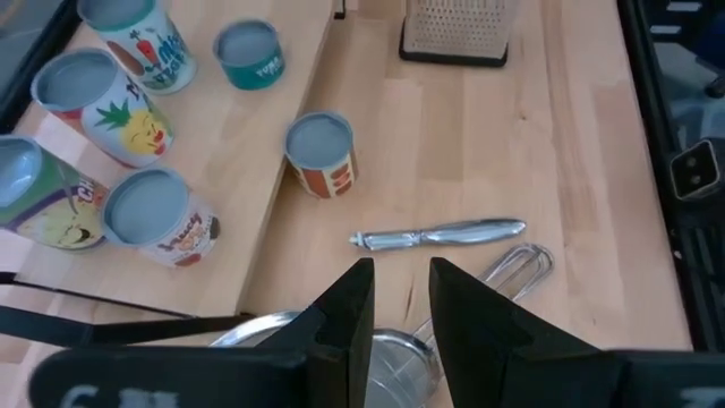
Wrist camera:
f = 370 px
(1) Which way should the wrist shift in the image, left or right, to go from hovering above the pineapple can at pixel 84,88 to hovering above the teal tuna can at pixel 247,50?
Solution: right
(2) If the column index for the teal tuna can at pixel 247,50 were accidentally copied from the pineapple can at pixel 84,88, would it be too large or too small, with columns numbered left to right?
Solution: too small
